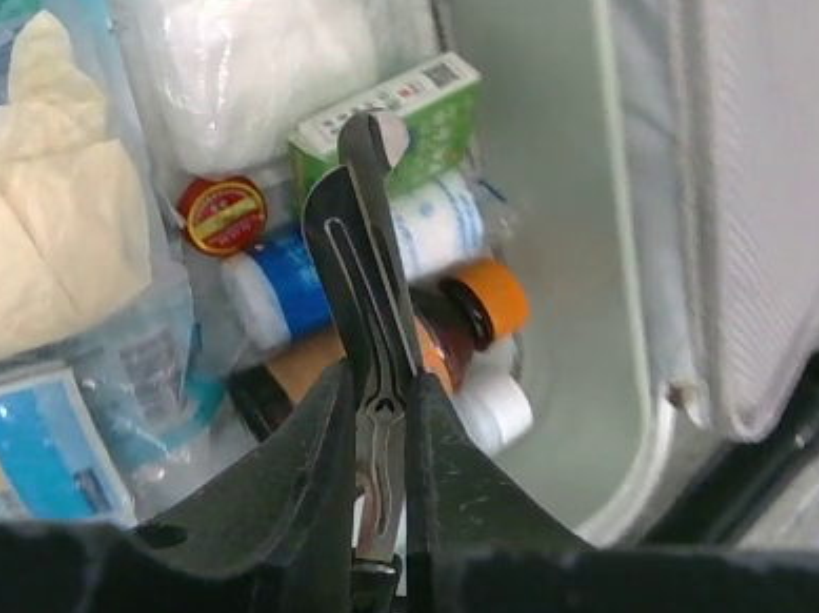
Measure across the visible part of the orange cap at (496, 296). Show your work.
True size: about 2.8 cm
Opposite edges: (473, 263), (519, 329)
Size in pixels = sqrt((519 - 473)^2 + (329 - 263)^2) = 80 px
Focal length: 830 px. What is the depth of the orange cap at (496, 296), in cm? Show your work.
Depth = focal length * true size / size in pixels = 830 * 2.8 / 80 = 29.1 cm
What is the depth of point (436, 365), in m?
0.263
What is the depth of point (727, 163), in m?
0.236
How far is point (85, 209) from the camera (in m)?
0.200
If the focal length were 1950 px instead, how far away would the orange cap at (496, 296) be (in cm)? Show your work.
Depth = focal length * true size / size in pixels = 1950 * 2.8 / 80 = 68.2 cm
